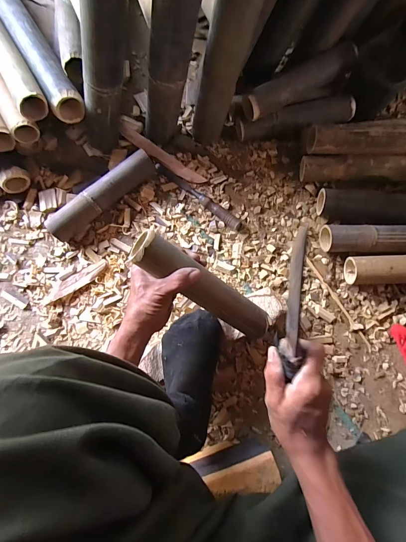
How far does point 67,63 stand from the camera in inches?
22.42

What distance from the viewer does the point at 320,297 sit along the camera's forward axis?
0.59 meters

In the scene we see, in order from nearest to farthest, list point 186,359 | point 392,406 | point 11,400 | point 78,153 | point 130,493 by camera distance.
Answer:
1. point 11,400
2. point 130,493
3. point 186,359
4. point 392,406
5. point 78,153

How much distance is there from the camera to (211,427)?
0.55 metres

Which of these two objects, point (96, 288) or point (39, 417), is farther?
point (96, 288)

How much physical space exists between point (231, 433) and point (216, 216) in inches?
17.63

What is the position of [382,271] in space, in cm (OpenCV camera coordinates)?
(34.5, 0.2, 54.5)

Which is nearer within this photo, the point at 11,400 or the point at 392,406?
the point at 11,400

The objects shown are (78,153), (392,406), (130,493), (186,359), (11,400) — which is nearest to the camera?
(11,400)

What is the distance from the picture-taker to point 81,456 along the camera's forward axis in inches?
4.99

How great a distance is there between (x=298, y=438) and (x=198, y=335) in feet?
0.73

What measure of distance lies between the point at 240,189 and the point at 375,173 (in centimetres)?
28.8

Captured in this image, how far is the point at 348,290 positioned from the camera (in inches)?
23.40

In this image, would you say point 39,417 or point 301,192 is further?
point 301,192

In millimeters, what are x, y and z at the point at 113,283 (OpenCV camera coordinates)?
(-193, 27, 608)

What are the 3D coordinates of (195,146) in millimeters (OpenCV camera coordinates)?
(-18, -291, 662)

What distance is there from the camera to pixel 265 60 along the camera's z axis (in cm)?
65.3

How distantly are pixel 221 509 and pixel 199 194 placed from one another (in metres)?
0.56

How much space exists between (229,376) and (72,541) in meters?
0.47

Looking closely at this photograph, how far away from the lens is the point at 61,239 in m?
0.60

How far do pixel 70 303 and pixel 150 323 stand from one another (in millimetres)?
285

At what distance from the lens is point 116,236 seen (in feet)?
2.09

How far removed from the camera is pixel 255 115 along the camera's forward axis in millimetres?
592
